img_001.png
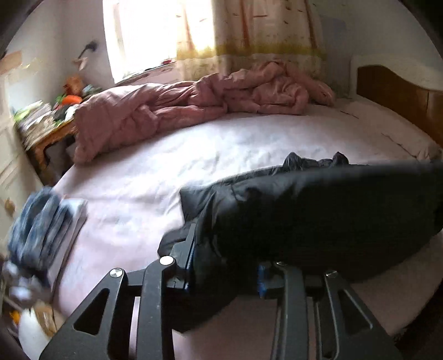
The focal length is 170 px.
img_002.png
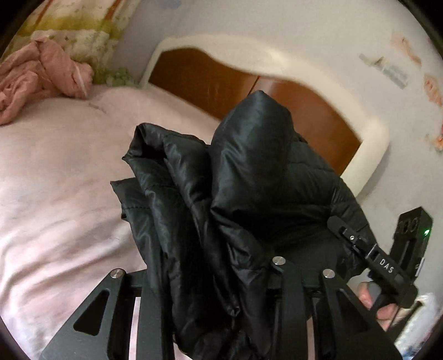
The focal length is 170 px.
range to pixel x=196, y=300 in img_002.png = 2.4 inches
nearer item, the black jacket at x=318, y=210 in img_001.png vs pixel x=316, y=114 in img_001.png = The black jacket at x=318, y=210 in img_001.png
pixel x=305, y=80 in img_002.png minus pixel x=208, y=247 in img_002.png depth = 18.7 inches
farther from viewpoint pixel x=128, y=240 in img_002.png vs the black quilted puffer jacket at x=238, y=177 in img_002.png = Pixel x=128, y=240 in img_002.png
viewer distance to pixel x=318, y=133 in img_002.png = 23.0 inches
